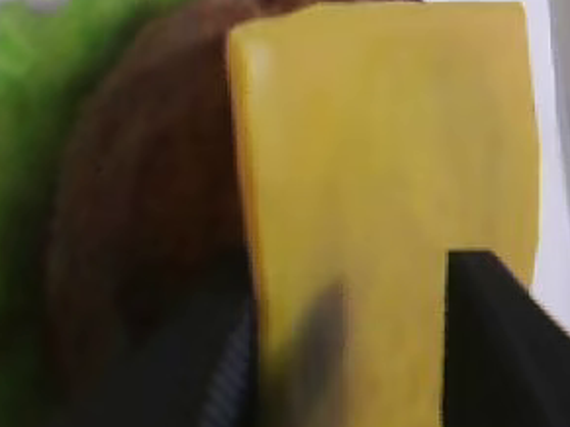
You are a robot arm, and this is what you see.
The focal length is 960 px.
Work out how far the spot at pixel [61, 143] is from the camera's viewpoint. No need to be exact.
0.14 m.
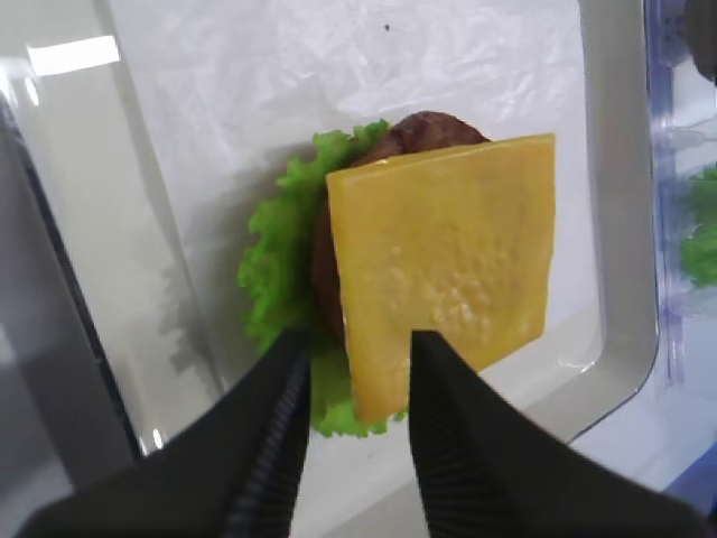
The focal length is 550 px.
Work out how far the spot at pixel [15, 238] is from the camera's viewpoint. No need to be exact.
0.16 m.
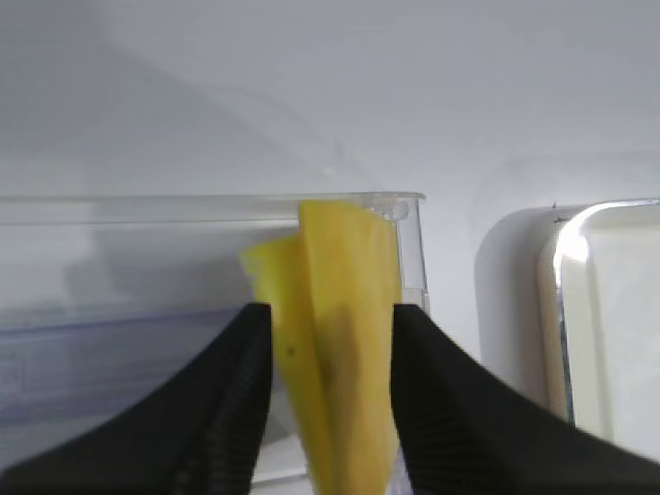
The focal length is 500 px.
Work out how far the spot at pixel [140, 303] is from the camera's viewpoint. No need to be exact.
0.20 m.
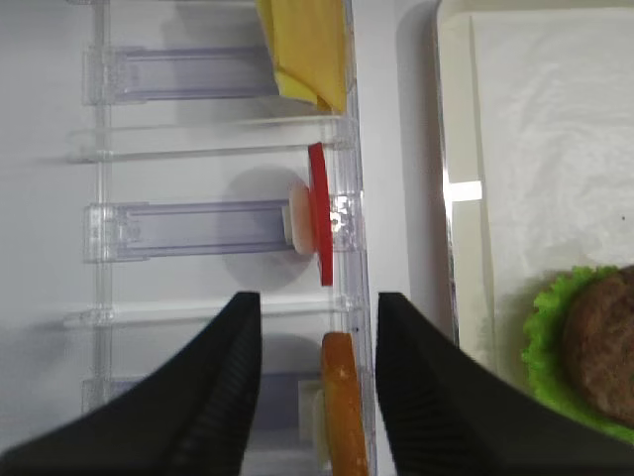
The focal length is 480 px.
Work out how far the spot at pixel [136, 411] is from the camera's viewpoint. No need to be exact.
0.07 m.
